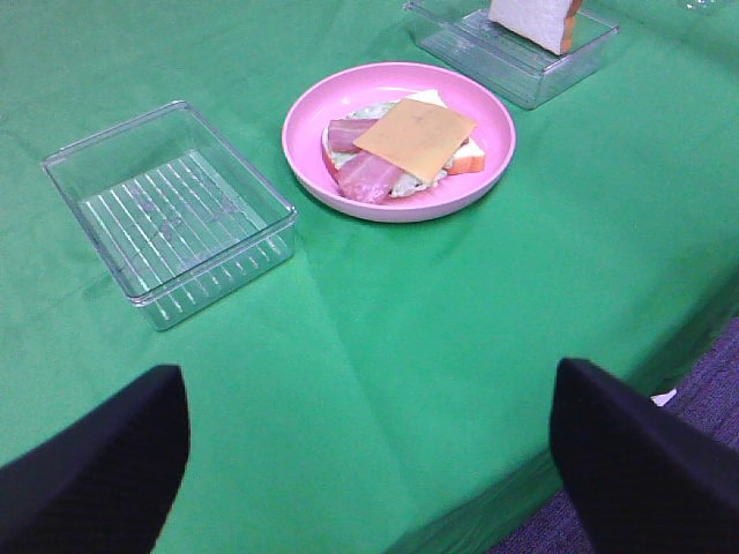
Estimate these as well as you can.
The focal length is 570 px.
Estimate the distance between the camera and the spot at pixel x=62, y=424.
37.6 cm

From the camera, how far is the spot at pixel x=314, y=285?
44.5 cm

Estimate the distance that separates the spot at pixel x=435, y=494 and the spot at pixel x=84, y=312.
28.7 cm

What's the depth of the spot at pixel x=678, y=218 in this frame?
48.5 cm

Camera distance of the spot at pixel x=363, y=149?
50.2 cm

